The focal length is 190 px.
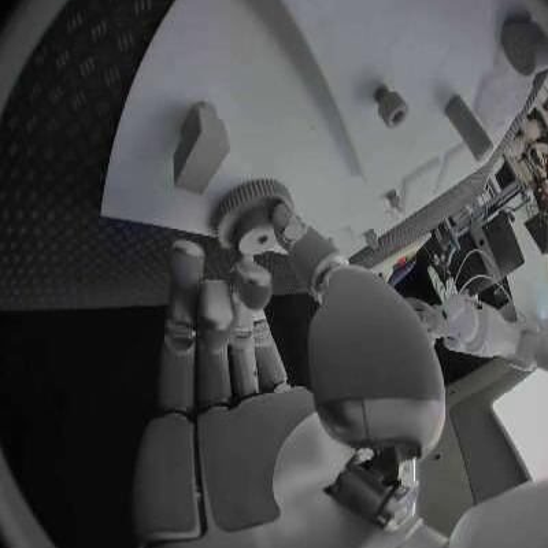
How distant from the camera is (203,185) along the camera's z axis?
0.065 metres

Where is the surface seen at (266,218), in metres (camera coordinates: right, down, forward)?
(-0.005, -0.029, 0.118)

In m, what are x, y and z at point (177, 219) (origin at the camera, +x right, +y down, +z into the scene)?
(-0.063, -0.028, 0.109)

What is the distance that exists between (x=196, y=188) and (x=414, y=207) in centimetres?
30.5

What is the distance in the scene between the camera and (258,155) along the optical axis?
0.094m

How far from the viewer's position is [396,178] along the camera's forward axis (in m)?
0.160

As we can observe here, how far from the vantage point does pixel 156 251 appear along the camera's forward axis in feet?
0.427

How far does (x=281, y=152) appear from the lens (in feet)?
0.320

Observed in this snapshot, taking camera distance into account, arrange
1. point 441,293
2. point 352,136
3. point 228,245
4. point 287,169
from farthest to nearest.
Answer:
point 441,293 > point 228,245 > point 287,169 > point 352,136

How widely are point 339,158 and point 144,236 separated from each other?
144mm

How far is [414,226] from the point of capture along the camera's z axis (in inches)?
15.08

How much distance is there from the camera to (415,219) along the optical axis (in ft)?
1.101

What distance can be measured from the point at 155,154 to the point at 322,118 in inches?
3.33

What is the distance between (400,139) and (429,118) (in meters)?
0.024

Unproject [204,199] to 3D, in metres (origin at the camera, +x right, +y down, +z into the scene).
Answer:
(-0.043, -0.037, 0.106)

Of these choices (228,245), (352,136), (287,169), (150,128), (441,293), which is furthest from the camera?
(441,293)

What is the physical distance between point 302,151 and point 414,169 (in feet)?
0.488

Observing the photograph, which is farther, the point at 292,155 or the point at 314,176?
the point at 314,176

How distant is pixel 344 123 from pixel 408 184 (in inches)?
5.79

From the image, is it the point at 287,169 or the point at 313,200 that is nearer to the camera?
the point at 287,169

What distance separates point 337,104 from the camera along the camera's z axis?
0.065 meters

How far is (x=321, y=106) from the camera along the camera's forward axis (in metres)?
0.078

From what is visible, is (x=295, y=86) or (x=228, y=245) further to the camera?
(x=228, y=245)
